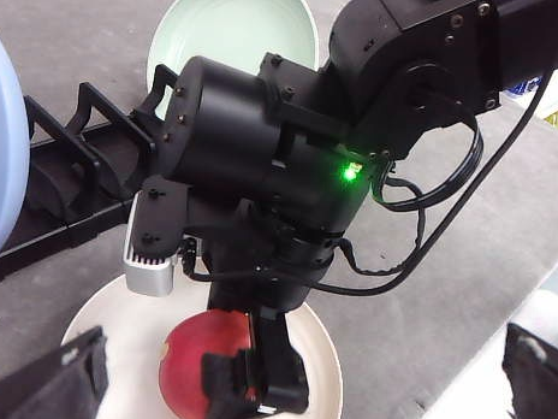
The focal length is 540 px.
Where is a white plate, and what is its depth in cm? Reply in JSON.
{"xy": [238, 15], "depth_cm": 59.0}
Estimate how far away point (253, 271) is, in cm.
30.0
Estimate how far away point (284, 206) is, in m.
0.274
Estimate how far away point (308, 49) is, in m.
0.560
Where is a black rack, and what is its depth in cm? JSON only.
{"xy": [87, 171], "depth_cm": 45.2}
